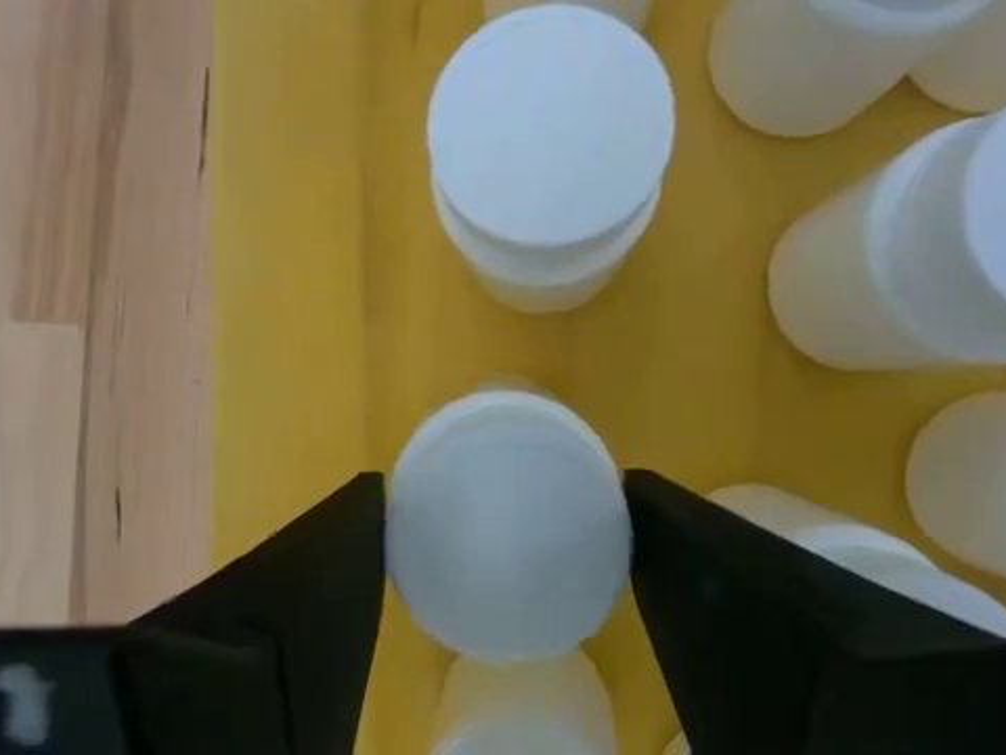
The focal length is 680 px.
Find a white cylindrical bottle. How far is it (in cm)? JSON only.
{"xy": [550, 139], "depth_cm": 9.6}
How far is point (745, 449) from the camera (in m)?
0.16
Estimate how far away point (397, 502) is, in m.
0.10
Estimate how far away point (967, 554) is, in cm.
14.1
